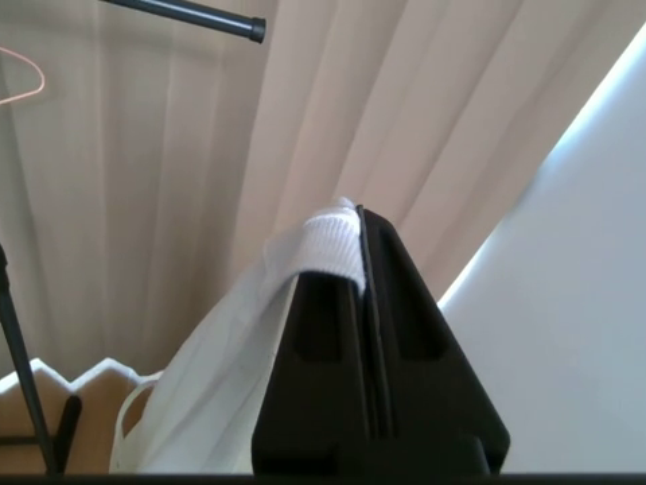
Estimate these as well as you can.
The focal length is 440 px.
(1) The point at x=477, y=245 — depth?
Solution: Approx. 110.1 centimeters
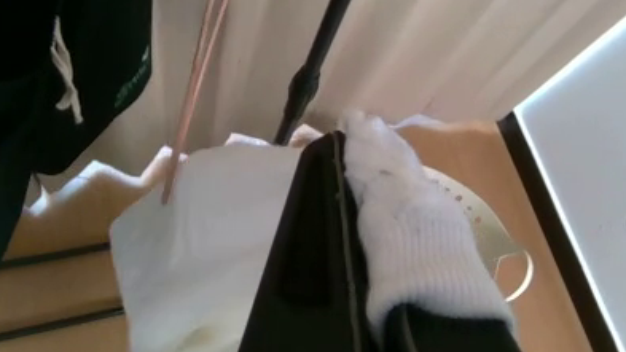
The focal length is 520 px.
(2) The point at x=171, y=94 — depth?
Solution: Approx. 112.0 centimeters
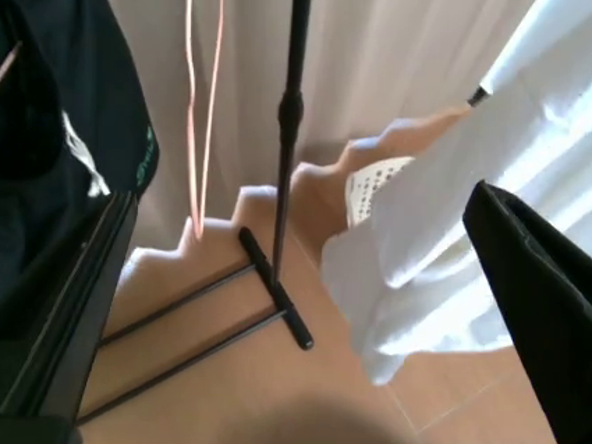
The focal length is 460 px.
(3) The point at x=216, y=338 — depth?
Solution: Approx. 129.5 centimeters
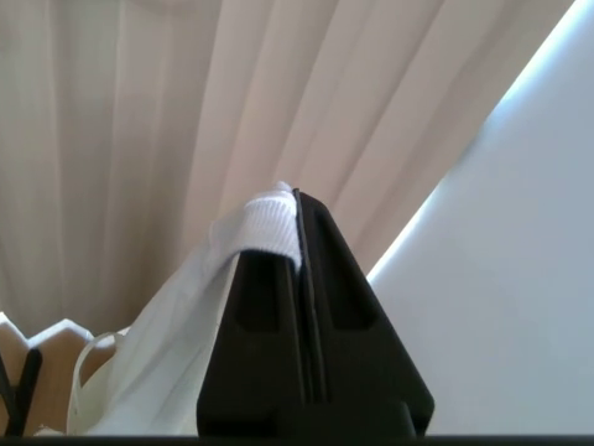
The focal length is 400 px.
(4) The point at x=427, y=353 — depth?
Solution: Approx. 103.5 centimeters
